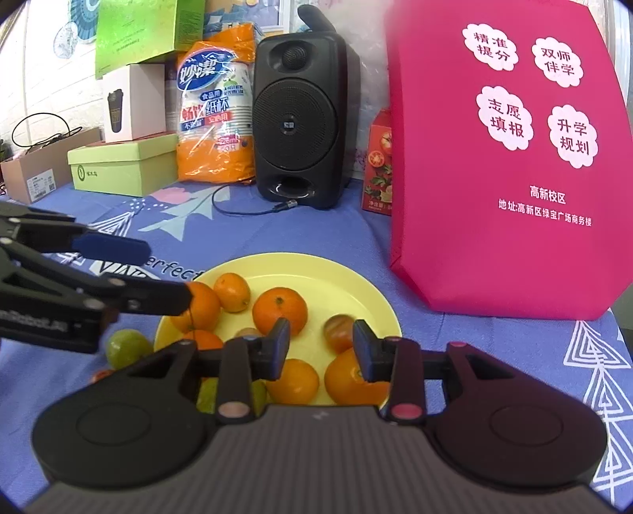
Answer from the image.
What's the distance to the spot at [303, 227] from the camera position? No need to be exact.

Somewhere near 14 in.

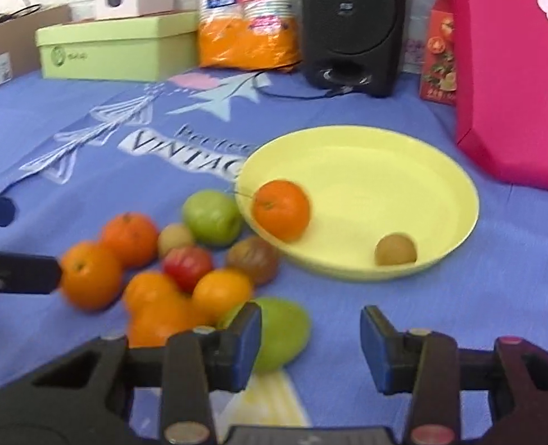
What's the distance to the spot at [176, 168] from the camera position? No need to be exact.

Somewhere near 15 in.

